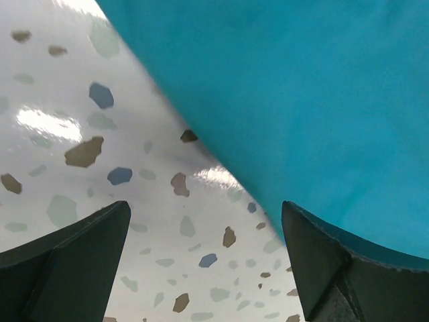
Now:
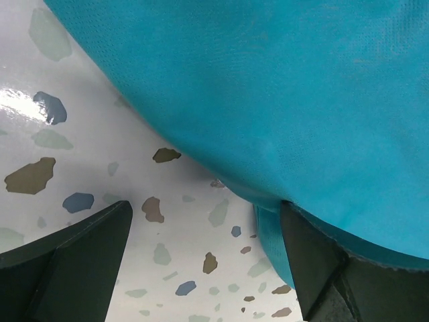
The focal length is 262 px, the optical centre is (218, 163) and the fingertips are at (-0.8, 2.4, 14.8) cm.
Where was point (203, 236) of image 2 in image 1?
[223, 211]
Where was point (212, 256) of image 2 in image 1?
[231, 230]
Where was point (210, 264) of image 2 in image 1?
[229, 238]
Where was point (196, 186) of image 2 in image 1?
[215, 164]
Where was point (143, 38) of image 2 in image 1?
[174, 38]
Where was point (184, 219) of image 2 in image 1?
[206, 194]
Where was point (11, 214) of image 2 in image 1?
[67, 184]
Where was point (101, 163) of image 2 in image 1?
[139, 142]
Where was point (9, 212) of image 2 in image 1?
[66, 182]
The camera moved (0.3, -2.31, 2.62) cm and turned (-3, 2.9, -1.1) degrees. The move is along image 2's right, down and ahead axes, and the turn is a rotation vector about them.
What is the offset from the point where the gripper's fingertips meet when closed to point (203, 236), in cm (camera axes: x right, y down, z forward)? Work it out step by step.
Match in image 1: (223, 211)
Lens distortion: small
Without the rotation = (223, 211) rotated by (3, -2.9, 1.1) degrees = (209, 197)
Shift in y = 197 - 236 = -39 px
Pixels from centre = 197 - 163 = 34 px
Depth = (focal length * move down - pixels from centre * move ahead) / shift = (262 * (-2.31) - 34 * 2.62) / (-39) = (-605.22 - 89.08) / (-39) = -694.3 / (-39) = 17.8 cm
Right of the camera = (x - centre x) * depth / focal length = (203 - 218) * 17.8 / 262 = -1.0 cm
Down from the camera = (y - centre y) * depth / focal length = (236 - 163) * 17.8 / 262 = 5.0 cm
From the fingertips = (right, down, depth) - fingertips = (-1.0, 5.0, 17.8) - (-0.8, 2.4, 14.8) = (-0.2, 2.6, 3.0) cm
Is that point where the fingertips would close? no
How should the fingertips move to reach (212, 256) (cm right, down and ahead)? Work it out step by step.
Match in image 1: (231, 230)
Lens distortion: small
Without the rotation = (231, 230) rotated by (3, -2.9, 1.1) degrees = (217, 216)
Shift in y = 216 - 256 = -40 px
Pixels from centre = 216 - 163 = 53 px
Depth = (focal length * move down - pixels from centre * move ahead) / shift = (262 * (-2.31) - 53 * 2.62) / (-40) = (-605.22 - 138.86) / (-40) = -744.08 / (-40) = 18.6 cm
Right of the camera = (x - centre x) * depth / focal length = (212 - 218) * 18.6 / 262 = -0.4 cm
Down from the camera = (y - centre y) * depth / focal length = (256 - 163) * 18.6 / 262 = 6.6 cm
From the fingertips = (right, down, depth) - fingertips = (-0.4, 6.6, 18.6) - (-0.8, 2.4, 14.8) = (0.4, 4.2, 3.8) cm
Is that point where the fingertips would close? no
